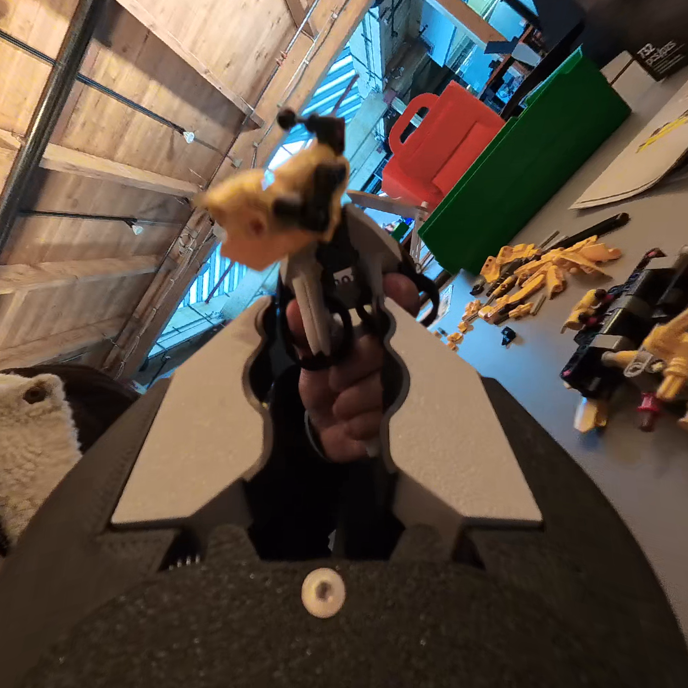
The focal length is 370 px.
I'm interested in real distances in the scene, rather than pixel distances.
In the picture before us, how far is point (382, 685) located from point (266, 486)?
0.121ft

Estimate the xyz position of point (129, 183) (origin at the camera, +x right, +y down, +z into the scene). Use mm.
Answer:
(-2129, -1581, 3533)

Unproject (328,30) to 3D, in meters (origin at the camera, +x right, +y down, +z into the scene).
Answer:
(-0.214, -3.936, 4.565)

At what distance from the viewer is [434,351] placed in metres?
0.10

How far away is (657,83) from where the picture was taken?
462 millimetres

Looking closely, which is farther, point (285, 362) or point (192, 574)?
point (285, 362)

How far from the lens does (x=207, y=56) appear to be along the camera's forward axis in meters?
3.69

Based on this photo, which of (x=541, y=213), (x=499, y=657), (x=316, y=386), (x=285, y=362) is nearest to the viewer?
(x=499, y=657)

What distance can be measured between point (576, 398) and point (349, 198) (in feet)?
3.25

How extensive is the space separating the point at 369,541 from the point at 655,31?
0.59 metres

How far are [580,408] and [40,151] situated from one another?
11.061ft

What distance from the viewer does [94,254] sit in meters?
4.31

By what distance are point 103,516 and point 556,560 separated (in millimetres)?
74

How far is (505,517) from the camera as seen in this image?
0.211 ft

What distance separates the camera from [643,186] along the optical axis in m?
0.30

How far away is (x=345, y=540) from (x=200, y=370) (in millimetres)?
216

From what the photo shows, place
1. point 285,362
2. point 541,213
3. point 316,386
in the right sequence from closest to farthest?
1. point 316,386
2. point 541,213
3. point 285,362

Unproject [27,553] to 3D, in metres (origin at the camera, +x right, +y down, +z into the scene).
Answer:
(-0.050, 0.033, 0.057)

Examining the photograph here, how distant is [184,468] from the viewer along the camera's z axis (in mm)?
70

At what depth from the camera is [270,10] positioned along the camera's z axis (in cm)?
399.9

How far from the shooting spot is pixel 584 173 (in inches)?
18.11

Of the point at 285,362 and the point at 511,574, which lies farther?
the point at 285,362

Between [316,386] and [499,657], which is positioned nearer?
[499,657]
